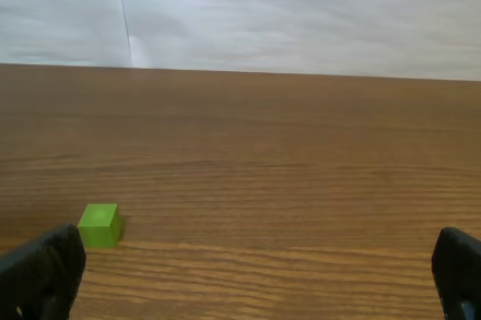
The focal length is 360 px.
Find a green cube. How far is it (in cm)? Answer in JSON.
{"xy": [101, 225], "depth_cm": 29.6}
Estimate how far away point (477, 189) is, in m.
0.38
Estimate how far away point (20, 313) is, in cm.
7.5
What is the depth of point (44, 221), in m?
0.33
